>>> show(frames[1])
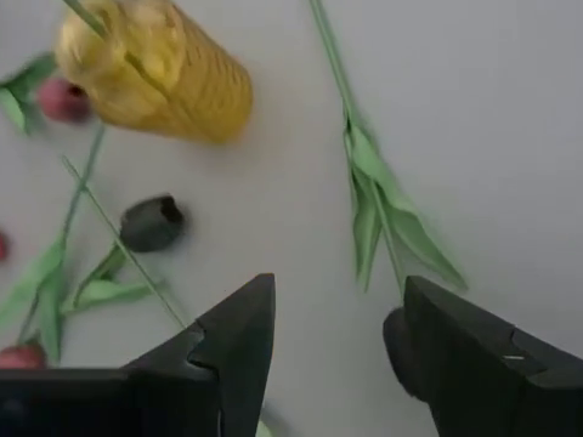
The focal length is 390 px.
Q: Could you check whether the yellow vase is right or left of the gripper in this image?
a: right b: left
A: b
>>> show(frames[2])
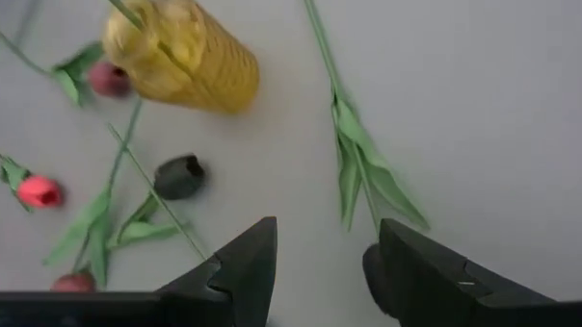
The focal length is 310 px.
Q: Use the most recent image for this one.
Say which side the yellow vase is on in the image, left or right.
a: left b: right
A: a
